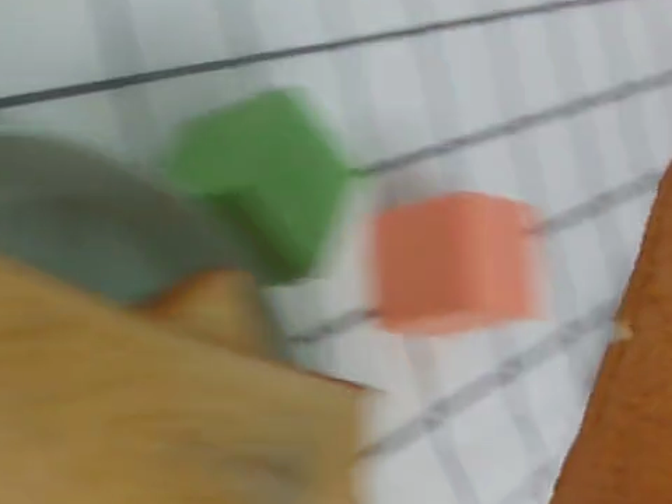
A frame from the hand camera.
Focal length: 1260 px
### Would the pink cube make it through a 4 cm-wide passage?
no

